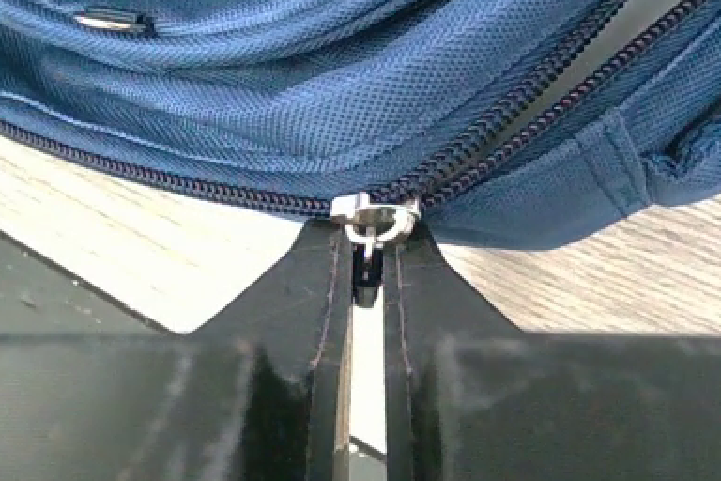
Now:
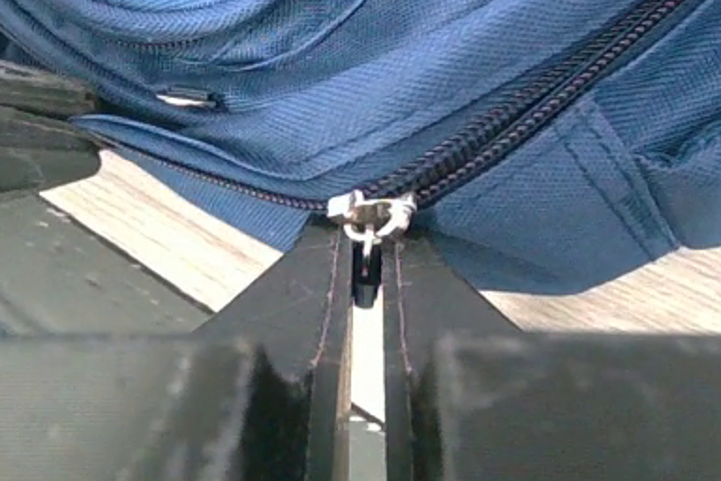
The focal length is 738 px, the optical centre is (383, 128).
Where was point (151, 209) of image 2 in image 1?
[88, 218]
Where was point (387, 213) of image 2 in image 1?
moved
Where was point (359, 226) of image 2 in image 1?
moved
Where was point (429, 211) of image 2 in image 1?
moved
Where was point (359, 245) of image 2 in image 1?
moved
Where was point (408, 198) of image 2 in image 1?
moved
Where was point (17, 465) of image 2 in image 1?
on the gripper
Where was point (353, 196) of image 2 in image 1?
moved
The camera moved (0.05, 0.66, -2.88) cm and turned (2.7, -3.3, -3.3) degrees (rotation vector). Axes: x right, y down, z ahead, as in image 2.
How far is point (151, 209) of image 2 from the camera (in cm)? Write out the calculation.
Match in image 1: (88, 218)
Lens distortion: small
Corrected for the turn = (88, 218) rotated by (-2.7, 3.3, 3.3) degrees = (129, 235)
Shift in y = 235 - 209 = 26 px
Pixels from centre = 235 - 128 = 107 px
Depth = (focal length · move down - pixels from centre · move ahead) / shift = (738 · 0.66 - 107 · (-2.88)) / 26 = (487.08 - (-308.16)) / 26 = 795.24 / 26 = 30.6 cm
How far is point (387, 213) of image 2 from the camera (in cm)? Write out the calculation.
Match in image 1: it moved, so can't triangulate
Depth ≈ 11.5 cm
